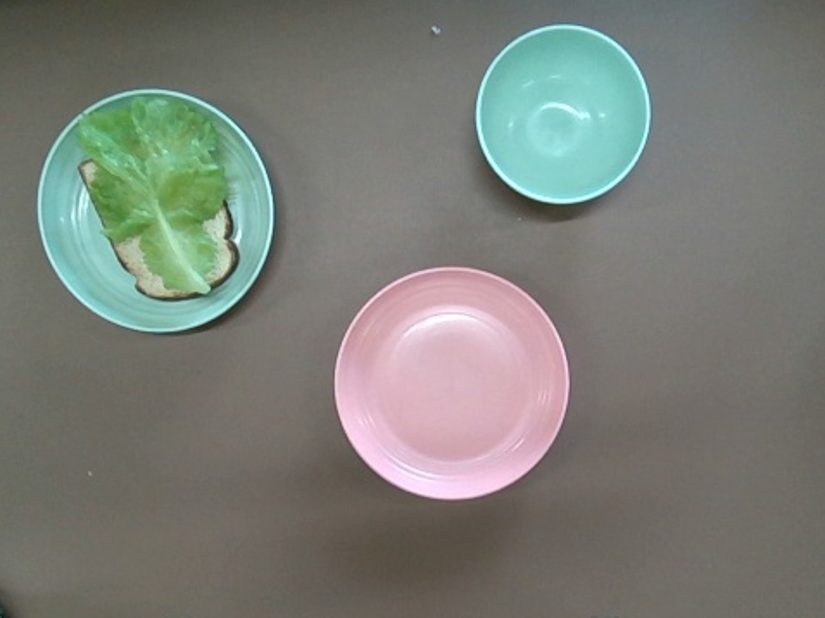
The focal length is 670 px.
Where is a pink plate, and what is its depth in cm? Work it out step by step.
Pixel: (453, 384)
Opposite edges: (335, 384), (570, 384)
Size in pixels = 570 - 335 = 235 px
Actual size ≈ 19.8 cm
Distance from the camera = focal length * actual size / size in pixels = 670 * 19.8 / 235 = 56.5 cm
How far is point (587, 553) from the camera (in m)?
0.602
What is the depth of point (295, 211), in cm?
57.9
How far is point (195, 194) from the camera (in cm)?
55.4
